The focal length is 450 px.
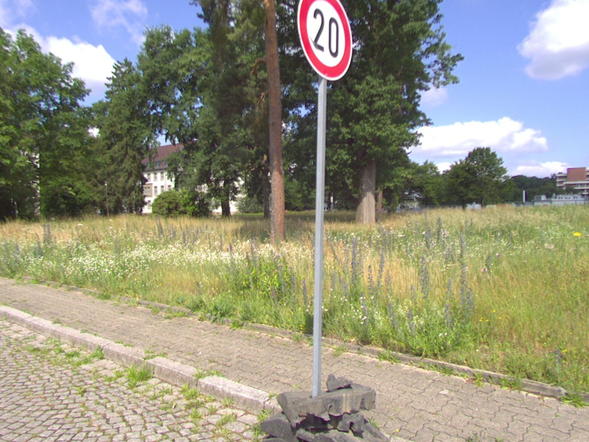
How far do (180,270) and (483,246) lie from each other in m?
6.75

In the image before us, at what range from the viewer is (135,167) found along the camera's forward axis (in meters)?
66.6

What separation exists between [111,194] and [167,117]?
16281mm

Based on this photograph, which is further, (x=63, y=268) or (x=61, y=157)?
(x=61, y=157)

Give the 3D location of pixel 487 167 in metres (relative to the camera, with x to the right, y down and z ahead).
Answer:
(32.99, -8.94, 77.78)

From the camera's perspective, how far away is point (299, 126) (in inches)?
1194

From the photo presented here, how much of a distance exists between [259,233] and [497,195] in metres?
67.8

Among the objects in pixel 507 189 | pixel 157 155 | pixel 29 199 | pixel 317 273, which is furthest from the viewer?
pixel 507 189

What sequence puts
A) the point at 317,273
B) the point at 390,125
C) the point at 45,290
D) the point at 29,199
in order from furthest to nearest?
the point at 29,199 > the point at 390,125 > the point at 45,290 > the point at 317,273

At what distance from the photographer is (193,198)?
48.6 metres

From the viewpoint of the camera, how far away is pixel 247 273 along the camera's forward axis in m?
6.79

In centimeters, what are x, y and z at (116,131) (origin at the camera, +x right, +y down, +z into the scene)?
(-2607, -1275, 6442)

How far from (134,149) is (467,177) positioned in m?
55.7

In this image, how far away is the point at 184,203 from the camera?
48.0 meters

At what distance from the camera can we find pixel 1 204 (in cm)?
3168

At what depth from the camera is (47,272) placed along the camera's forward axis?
8.67 meters

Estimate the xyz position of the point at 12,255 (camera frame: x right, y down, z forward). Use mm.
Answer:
(-7745, 911, 12051)

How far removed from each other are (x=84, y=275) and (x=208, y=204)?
4781 centimetres

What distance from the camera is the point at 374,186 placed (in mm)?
29513

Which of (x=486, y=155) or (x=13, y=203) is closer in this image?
(x=13, y=203)

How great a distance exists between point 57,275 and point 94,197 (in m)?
59.7

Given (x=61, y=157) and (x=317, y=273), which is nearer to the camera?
(x=317, y=273)

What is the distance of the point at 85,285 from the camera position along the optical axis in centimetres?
810
